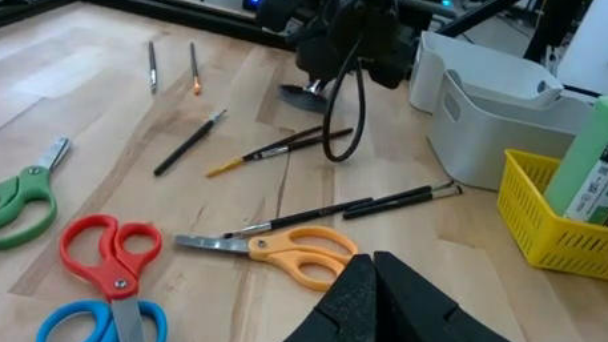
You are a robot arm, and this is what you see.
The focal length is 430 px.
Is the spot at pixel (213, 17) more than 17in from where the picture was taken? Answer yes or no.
Yes
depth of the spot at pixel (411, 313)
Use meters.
0.070m
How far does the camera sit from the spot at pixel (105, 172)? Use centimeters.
33.8cm
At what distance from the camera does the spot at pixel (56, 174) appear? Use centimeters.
32.3cm
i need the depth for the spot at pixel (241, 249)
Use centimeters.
28.6cm
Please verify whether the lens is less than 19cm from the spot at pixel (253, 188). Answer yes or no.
No
